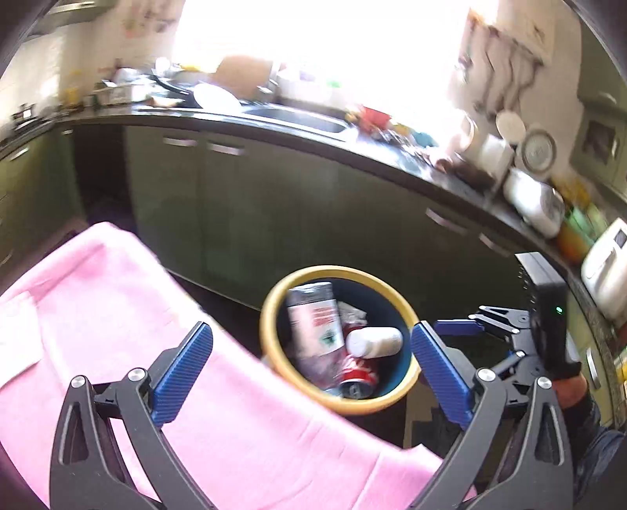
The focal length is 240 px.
| viewer distance to the black counter at (297,133) (millimeters) | 529 |
| depth at the pink cloth at (118,314) (millimeters) | 180 |
